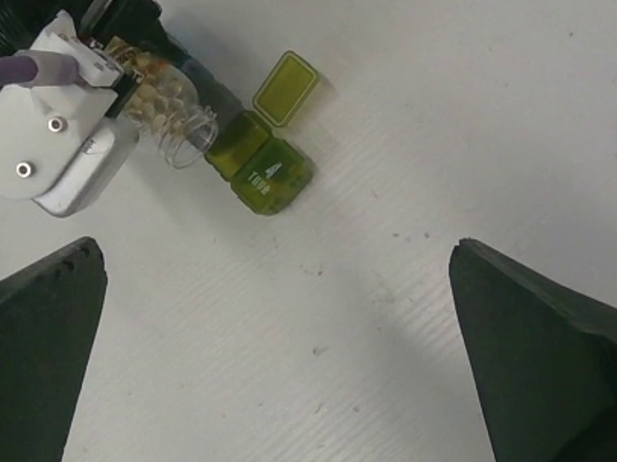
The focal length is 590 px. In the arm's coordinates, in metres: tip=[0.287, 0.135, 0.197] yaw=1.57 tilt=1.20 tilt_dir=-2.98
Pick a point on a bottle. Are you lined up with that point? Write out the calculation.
Bottle: at (165, 112)
Spot straight below the gripper: (413, 303)
Gap right in the image ~ -0.117 m
Gap up in the image ~ 0.101 m
Image right, in the arm's axes = (cos(yaw), sin(yaw)) = (cos(1.57), sin(1.57)) = (0.001, 1.000)
Image up, in the arm's axes = (-sin(yaw), cos(yaw)) = (-1.000, 0.001)
Move = gap right * image right + gap up * image up = -0.117 * (0.001, 1.000) + 0.101 * (-1.000, 0.001) = (-0.101, -0.117) m
Target = tip + move = (0.287, 0.135) + (-0.101, -0.117) = (0.186, 0.018) m
Length of the move = sqrt((-0.101)**2 + (-0.117)**2) = 0.155 m
Lined up (within 0.02 m)? 0.155 >= 0.02, so no
